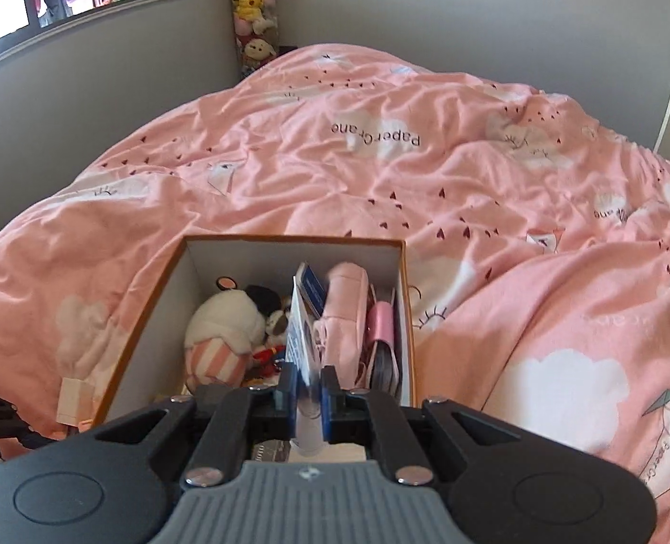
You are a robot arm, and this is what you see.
camera to point 514,51 distance pls
Use mm. Digits only.
=> 1473
camera to point 421,94 distance pls
Use mm. Digits only.
=> 678
camera to point 493,406 distance pls
Use mm. Digits only.
=> 261
camera to point 369,306 distance pls
Use mm. Digits only.
=> 324
camera to point 49,309 distance pls
Use mm. Digits only.
=> 333
camera to point 563,115 distance pls
Use mm. Digits only.
=> 725
What's the distance from my viewpoint to point 367,418? Use mm. Digits only.
=> 87
distance from point 367,418 to point 49,309? Use mm. Digits only.
=> 432
